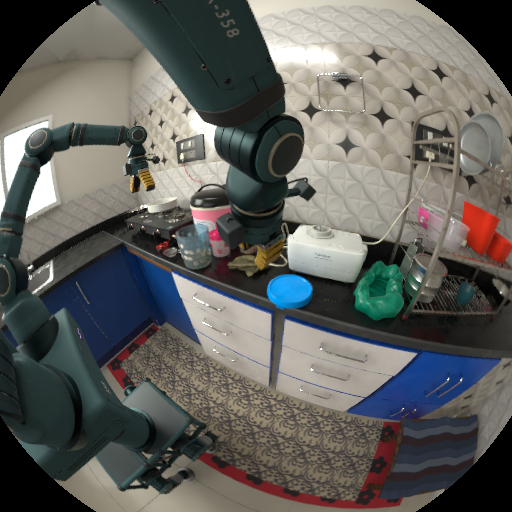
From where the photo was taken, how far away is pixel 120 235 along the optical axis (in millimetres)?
1083

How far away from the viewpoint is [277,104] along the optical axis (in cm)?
9.9

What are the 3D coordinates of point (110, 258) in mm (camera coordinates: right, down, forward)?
(-960, 16, 932)

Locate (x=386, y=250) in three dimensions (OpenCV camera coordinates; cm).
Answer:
(58.5, -2.5, 67.0)

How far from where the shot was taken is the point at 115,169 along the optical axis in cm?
119.6

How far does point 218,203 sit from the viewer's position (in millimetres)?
708

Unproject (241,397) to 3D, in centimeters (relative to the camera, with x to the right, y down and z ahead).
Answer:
(-9.1, 88.4, 89.4)

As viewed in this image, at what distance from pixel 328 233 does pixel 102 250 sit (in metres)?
1.272

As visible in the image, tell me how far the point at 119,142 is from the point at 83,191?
1230 millimetres

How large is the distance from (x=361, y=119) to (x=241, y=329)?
0.972 metres

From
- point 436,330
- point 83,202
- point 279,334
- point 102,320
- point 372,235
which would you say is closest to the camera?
point 436,330

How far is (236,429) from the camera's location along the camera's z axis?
701 millimetres

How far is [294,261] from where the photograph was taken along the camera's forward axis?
59.4 cm

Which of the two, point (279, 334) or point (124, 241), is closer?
point (279, 334)

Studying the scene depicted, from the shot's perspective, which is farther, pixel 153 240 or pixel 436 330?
pixel 153 240

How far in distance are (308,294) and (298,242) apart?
0.533 ft

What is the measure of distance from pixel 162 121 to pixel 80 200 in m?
0.954

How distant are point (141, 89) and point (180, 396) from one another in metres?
2.402

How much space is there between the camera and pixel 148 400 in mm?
469

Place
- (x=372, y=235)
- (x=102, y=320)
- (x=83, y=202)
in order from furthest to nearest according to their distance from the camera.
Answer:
(x=83, y=202), (x=102, y=320), (x=372, y=235)

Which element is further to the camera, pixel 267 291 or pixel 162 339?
pixel 162 339

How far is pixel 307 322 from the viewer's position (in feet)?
1.613

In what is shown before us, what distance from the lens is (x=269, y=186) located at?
0.168 m
